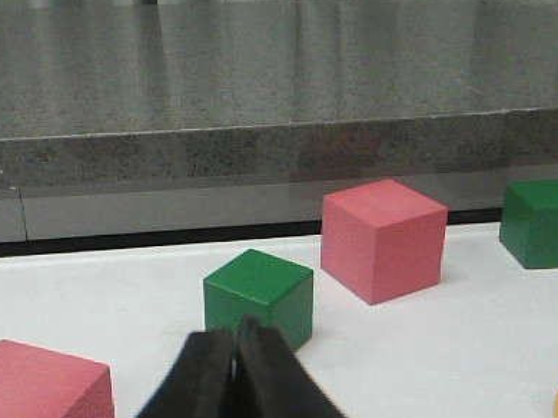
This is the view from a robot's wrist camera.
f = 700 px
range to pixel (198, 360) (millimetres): 98
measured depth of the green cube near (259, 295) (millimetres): 394
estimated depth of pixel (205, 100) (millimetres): 570
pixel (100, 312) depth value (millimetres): 460
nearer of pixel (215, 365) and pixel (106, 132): pixel (215, 365)
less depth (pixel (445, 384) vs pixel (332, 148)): pixel (445, 384)
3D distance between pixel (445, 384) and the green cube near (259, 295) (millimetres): 115
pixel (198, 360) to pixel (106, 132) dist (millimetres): 424
